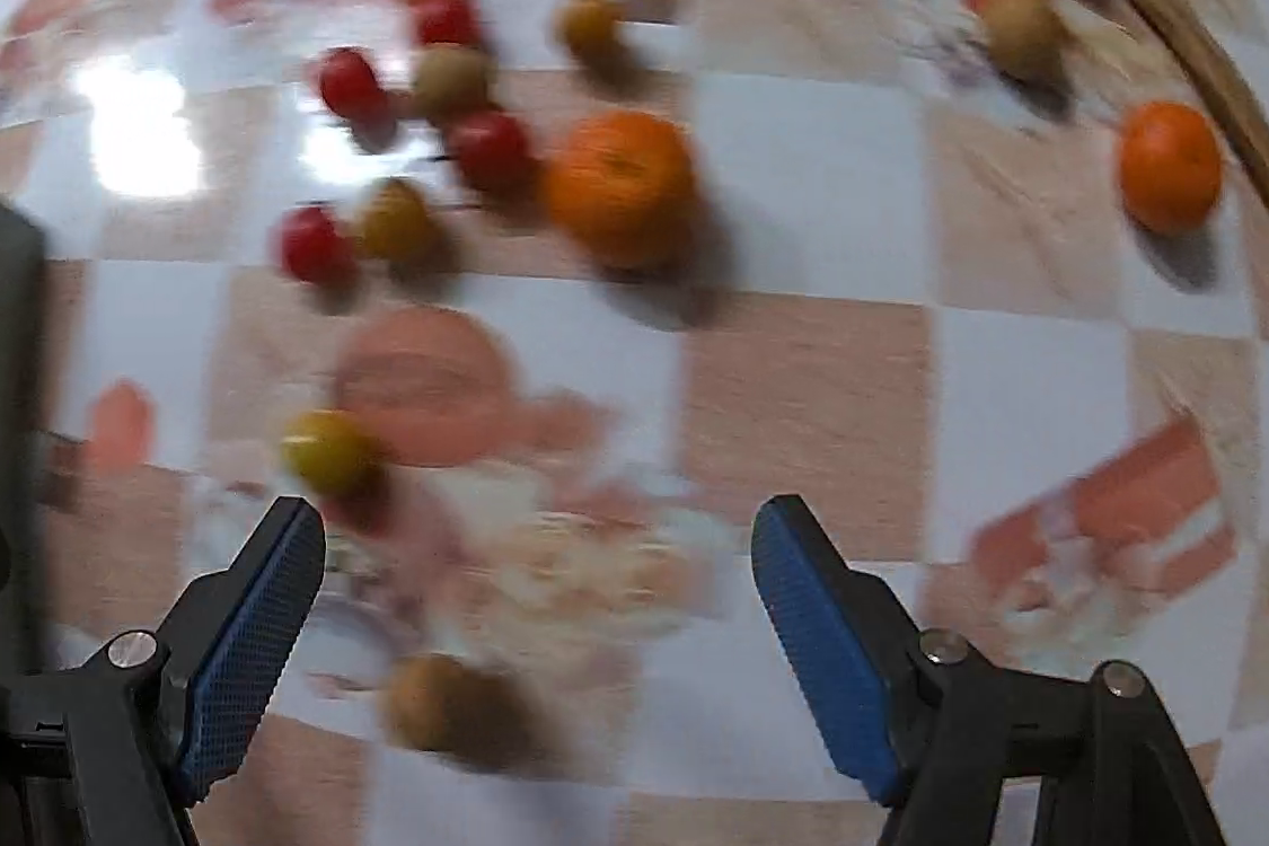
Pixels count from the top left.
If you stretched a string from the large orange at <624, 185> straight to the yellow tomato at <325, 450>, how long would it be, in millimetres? Roughly 92 mm
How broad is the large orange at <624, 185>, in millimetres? Roughly 37 mm
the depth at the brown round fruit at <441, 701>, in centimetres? Roughly 13.7 cm
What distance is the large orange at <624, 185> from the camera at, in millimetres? Roughly 147 mm
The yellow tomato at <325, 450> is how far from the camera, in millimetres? Roughly 158 mm
